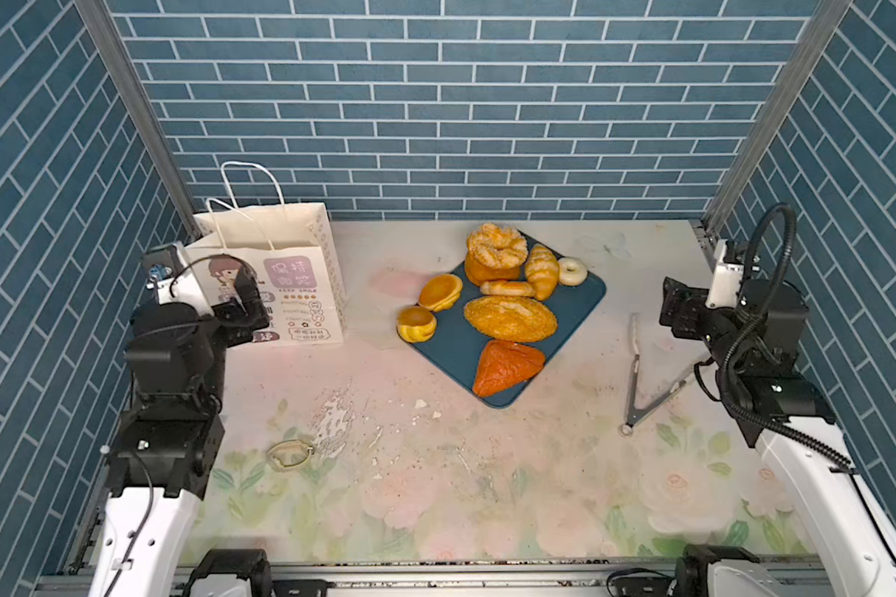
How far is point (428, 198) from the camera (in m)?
1.247
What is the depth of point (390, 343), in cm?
104.8
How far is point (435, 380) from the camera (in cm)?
99.1
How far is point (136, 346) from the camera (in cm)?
48.4
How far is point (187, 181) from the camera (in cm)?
120.4
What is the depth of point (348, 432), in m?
0.924
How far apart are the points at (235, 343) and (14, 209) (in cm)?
38.5
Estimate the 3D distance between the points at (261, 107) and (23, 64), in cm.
38.8
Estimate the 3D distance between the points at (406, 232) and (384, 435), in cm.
48.2
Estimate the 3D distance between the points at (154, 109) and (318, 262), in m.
0.513
